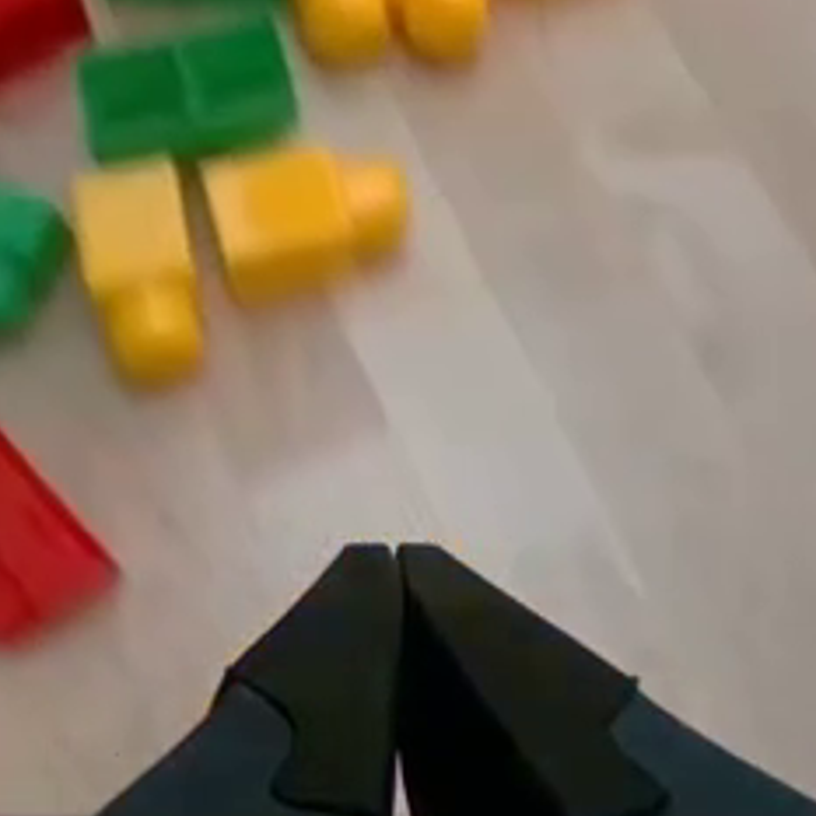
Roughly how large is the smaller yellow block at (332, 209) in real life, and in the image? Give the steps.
Real size ~ 5.6 cm
Endpoints: (218, 235), (403, 194)
Size in pixels = sqrt((403 - 218)**2 + (235 - 194)**2) = 189 px
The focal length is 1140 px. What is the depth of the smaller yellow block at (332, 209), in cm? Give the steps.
Distance from the camera = focal length * real size / size in pixels = 1140 * 5.6 / 189 = 33.8 cm
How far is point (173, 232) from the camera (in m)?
0.33
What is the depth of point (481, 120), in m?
0.37
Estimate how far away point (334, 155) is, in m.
0.37
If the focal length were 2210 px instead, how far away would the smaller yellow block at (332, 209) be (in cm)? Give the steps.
Distance from the camera = focal length * real size / size in pixels = 2210 * 5.6 / 189 = 65.5 cm
